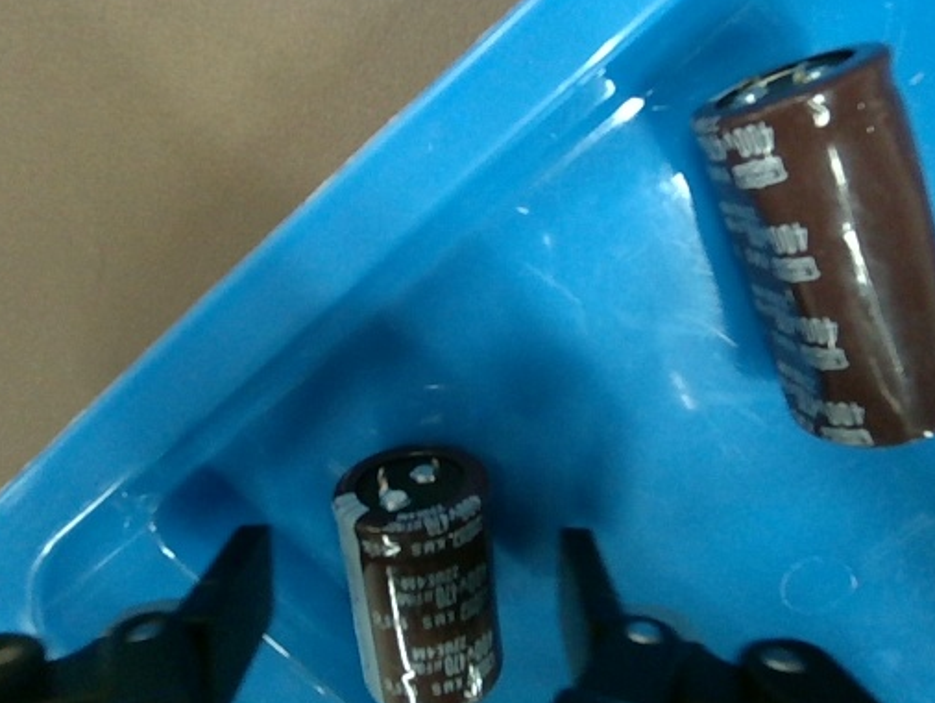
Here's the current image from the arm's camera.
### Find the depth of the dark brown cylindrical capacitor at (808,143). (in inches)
4

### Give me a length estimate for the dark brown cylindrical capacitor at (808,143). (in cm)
7

